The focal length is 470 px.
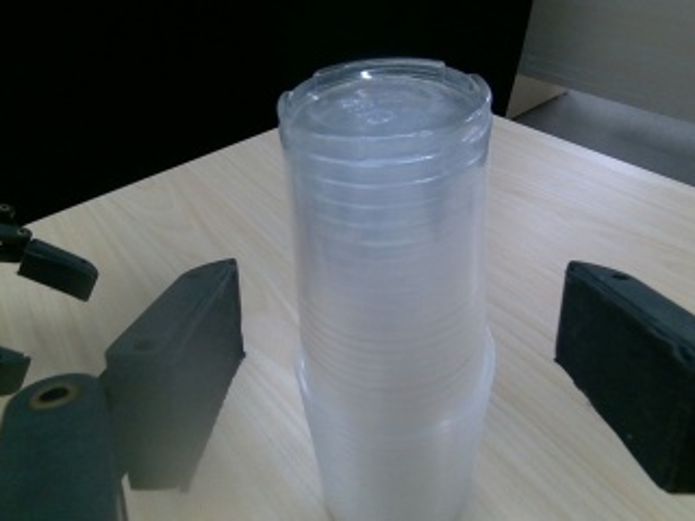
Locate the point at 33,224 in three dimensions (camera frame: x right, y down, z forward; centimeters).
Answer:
(-28.7, -3.3, 43.5)

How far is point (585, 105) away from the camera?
6.441 ft

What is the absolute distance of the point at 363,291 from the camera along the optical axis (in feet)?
0.40

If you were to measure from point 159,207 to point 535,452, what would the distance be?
0.36m

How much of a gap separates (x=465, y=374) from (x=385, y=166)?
0.08 metres

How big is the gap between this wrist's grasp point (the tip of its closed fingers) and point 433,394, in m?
0.05

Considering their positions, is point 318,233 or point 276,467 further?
point 276,467

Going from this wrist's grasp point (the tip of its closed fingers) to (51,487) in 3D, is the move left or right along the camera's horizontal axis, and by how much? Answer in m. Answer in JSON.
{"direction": "left", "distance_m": 0.041}

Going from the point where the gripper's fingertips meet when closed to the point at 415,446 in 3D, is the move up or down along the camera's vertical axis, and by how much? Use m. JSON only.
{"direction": "down", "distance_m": 0.054}

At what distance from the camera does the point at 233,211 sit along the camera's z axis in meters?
0.42

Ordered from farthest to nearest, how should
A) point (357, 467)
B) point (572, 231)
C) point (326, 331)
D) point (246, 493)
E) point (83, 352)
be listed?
point (572, 231) > point (83, 352) > point (246, 493) > point (357, 467) > point (326, 331)

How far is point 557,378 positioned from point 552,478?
0.06 m

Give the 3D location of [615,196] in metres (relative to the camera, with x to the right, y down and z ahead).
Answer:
(0.225, -0.054, 0.389)

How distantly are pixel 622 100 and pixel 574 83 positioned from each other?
0.17 metres

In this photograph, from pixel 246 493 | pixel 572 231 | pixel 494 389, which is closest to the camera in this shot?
pixel 246 493

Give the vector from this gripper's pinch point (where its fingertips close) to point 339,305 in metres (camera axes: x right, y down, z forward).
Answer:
(-0.013, 0.006, 0.018)

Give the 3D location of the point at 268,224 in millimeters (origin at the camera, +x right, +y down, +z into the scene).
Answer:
(-67, -30, 400)

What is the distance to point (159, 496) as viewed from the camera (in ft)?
0.77

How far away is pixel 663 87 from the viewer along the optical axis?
4.515 feet

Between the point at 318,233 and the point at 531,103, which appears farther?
the point at 531,103

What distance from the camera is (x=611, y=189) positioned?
397mm

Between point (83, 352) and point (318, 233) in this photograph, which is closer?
point (318, 233)

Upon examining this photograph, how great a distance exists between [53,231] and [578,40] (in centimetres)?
163.3

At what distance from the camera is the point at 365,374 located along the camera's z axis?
0.14 m

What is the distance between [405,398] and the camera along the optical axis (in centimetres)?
14.3

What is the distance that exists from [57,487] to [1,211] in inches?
10.90

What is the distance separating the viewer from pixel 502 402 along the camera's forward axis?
0.835 ft
